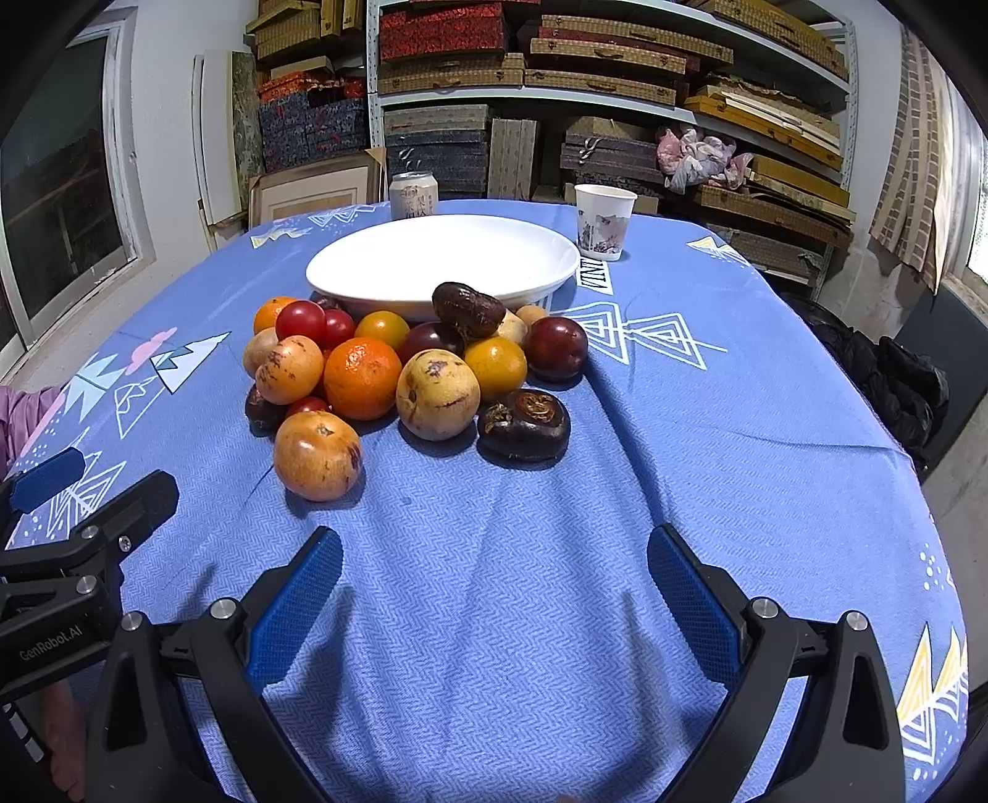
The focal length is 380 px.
Compared with the dark wrinkled fruit at pixel 526,425, does the paper cup need the focus ring turned more toward infinity?
Answer:
yes
For which would a laser rangefinder at the camera measure a longer light flight time: the paper cup or the dark wrinkled fruit at pixel 526,425?
Answer:
the paper cup
